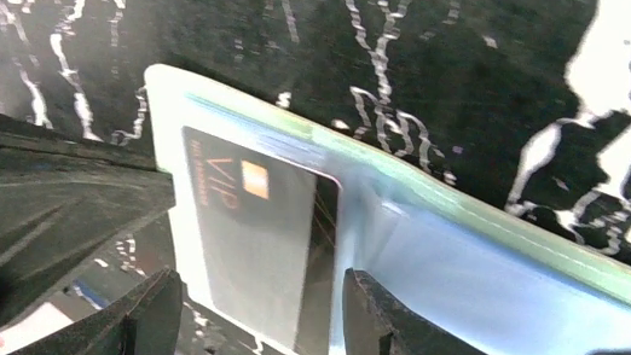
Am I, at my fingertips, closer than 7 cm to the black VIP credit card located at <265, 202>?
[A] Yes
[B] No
A
